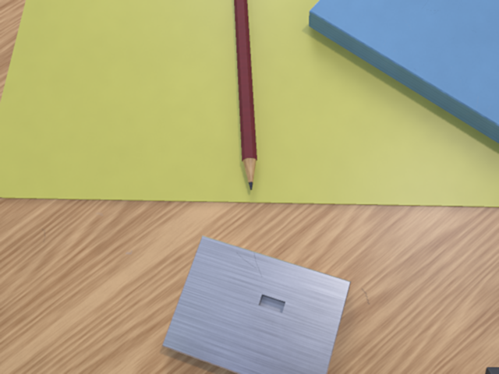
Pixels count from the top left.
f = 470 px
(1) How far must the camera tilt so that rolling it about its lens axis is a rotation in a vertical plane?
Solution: 70 degrees.
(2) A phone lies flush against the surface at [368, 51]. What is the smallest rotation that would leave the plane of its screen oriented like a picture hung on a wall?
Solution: 1 degree.
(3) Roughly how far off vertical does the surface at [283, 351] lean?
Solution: 90 degrees.
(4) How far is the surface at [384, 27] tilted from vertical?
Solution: 90 degrees.
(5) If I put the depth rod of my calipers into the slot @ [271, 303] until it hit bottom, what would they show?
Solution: 0.3 inches.
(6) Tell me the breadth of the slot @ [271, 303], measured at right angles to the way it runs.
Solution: 0.2 inches.
